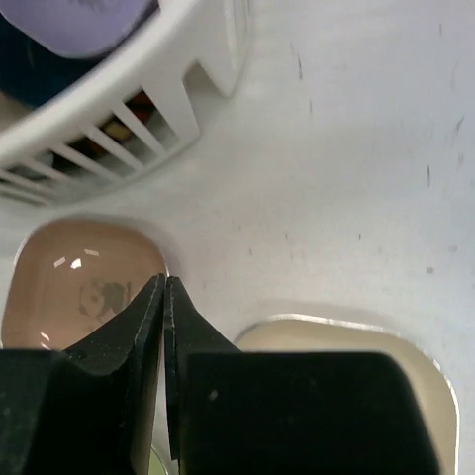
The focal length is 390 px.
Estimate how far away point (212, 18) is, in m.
0.225
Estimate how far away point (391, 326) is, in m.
0.272
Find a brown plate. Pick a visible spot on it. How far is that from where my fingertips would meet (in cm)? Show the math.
Where the fingertips would meet: at (164, 286), depth ≈ 14.9 cm
Brown plate: at (80, 269), depth ≈ 35.0 cm
Forward = object depth − fingertip depth = 35.0 − 14.9 = 20.1 cm
Right of the fingertips ≈ -8.5 cm
Down from the fingertips ≈ 0.7 cm
Total distance = √(forward² + right² + down²) = √(20.1² + (-8.5)² + 0.7²) = 21.8 cm
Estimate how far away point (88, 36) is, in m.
0.275
